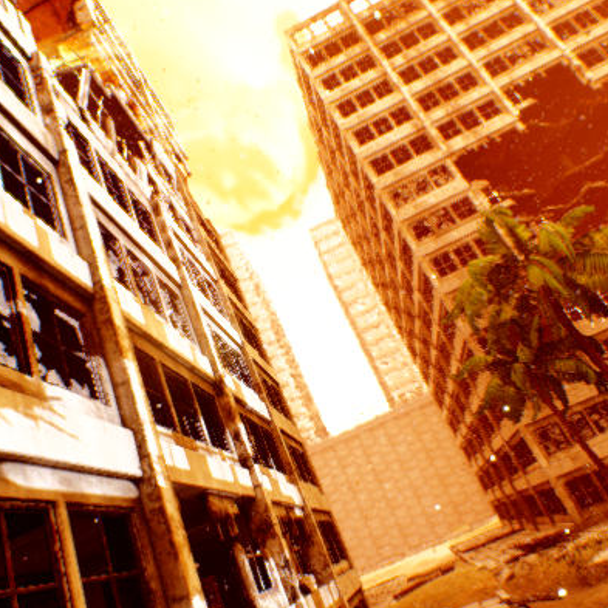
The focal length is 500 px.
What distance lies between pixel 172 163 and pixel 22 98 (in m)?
12.6

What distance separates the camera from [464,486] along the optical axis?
219 ft

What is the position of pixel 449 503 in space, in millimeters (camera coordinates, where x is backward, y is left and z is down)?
(-66296, -19852, 27713)

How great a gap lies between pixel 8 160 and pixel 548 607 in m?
20.0

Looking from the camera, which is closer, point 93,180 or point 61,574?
point 61,574

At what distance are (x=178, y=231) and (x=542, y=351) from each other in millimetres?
13772

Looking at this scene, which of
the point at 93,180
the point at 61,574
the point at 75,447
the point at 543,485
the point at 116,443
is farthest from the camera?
the point at 543,485

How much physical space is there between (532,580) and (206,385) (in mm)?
18541

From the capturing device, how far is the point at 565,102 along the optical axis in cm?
4175

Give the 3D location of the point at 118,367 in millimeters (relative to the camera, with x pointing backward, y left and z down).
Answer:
(-7071, 2745, 961)

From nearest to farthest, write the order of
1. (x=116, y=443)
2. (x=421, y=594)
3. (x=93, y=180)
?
(x=116, y=443)
(x=93, y=180)
(x=421, y=594)

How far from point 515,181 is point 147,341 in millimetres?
40039

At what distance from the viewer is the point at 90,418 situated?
574cm

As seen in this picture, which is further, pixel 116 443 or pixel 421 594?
pixel 421 594

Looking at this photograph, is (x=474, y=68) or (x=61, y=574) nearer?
(x=61, y=574)

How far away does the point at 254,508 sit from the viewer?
10609mm

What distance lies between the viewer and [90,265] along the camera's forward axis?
797cm

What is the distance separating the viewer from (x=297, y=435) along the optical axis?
2046 cm

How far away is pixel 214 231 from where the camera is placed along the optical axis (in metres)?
26.6

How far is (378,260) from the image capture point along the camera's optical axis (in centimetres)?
4942

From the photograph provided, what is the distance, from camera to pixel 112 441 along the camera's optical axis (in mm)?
5945

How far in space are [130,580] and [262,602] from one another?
350 cm

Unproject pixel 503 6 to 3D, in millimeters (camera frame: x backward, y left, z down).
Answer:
(-39724, -14223, -21030)
